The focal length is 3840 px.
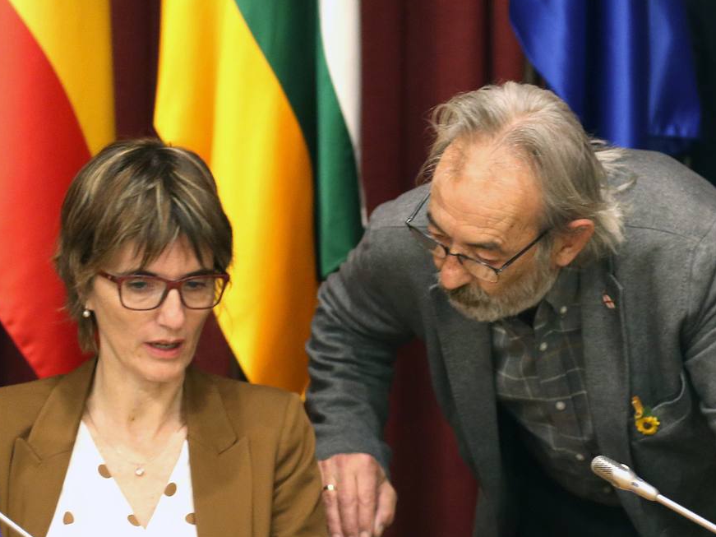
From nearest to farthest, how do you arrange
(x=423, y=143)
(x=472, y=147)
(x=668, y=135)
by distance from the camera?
(x=472, y=147) < (x=668, y=135) < (x=423, y=143)

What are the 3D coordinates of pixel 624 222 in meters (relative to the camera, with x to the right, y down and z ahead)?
(0.39, -0.07, 5.63)

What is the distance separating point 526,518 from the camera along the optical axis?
6.30 m

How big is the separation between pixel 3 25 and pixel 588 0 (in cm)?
111

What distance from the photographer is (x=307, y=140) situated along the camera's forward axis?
24.2ft

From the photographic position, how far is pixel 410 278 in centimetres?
596

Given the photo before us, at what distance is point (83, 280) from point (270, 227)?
1912 mm

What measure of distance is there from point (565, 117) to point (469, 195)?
267 millimetres

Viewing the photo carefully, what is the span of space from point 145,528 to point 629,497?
782 millimetres

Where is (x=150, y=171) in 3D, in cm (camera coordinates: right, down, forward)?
(-29, -14, 536)

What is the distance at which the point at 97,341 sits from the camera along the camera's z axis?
5.55 m

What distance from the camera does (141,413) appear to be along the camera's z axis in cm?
554

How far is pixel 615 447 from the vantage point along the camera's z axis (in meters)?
5.71

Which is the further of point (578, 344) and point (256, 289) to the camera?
point (256, 289)

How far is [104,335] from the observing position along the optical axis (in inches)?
215

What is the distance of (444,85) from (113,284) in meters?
3.16

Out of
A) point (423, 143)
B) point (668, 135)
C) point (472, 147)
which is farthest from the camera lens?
point (423, 143)

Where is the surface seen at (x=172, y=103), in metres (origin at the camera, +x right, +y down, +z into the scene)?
(-0.35, -0.31, 7.32)

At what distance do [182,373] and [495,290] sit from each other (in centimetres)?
46

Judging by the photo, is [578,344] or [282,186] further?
[282,186]

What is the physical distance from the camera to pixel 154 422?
18.2 ft

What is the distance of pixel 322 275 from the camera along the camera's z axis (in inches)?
290
